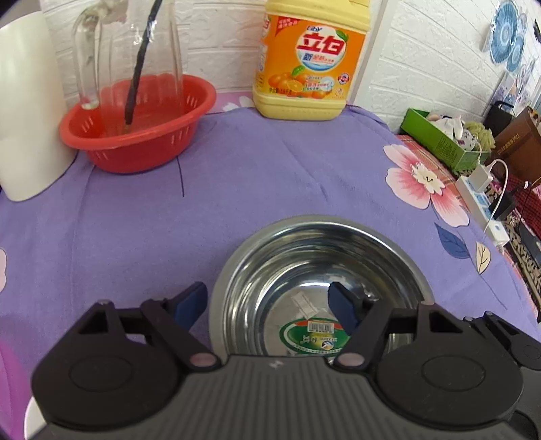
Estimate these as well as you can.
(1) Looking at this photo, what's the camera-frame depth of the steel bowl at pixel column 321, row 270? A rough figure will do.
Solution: Estimated at 0.18 m.
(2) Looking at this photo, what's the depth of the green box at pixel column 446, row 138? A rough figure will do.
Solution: Estimated at 0.51 m.
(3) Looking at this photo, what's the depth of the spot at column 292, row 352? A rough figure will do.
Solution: Estimated at 0.15 m.
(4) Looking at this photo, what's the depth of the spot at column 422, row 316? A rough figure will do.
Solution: Estimated at 0.08 m.
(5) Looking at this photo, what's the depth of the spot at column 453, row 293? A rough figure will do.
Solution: Estimated at 0.20 m.
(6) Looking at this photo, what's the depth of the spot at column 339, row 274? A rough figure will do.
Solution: Estimated at 0.18 m.
